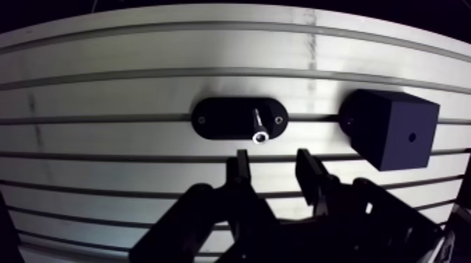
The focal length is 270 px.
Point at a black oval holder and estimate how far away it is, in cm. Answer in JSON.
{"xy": [216, 119], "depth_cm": 28.2}
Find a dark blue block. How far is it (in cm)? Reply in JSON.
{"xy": [392, 129], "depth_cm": 22.9}
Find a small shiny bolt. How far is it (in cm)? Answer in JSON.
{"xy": [259, 127], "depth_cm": 25.0}
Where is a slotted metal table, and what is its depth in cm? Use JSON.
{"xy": [105, 91], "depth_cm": 28.2}
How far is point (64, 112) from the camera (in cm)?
28.7
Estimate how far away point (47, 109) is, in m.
0.285
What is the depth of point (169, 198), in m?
0.328
